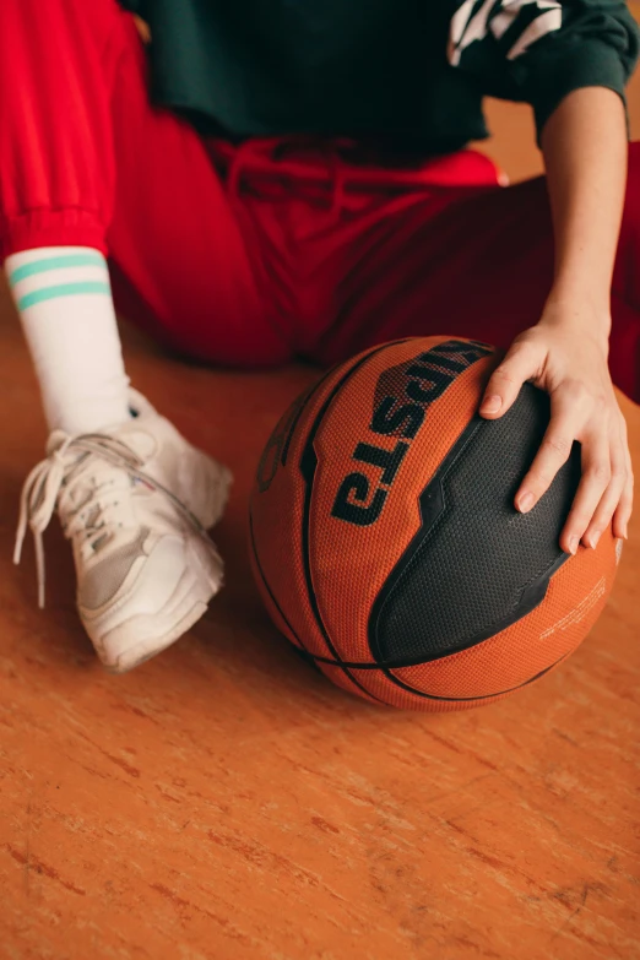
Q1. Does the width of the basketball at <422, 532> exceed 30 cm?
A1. No.

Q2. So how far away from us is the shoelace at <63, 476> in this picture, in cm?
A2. 82.9 cm.

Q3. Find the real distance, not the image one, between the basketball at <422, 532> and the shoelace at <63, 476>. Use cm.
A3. 28.5 cm.

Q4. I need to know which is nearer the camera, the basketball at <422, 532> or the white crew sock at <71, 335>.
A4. The basketball.

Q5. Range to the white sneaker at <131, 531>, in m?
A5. 0.808 m.

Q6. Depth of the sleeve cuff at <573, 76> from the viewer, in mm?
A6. 823 mm.

